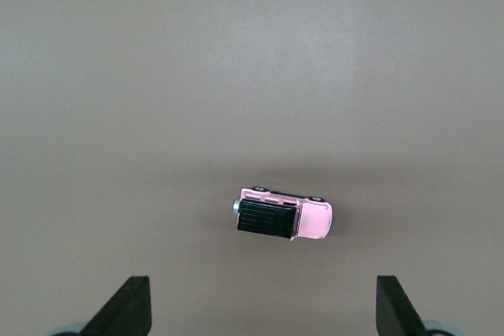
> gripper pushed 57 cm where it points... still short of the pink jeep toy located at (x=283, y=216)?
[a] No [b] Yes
[a] No
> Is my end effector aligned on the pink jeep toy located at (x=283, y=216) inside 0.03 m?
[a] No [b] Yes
[a] No
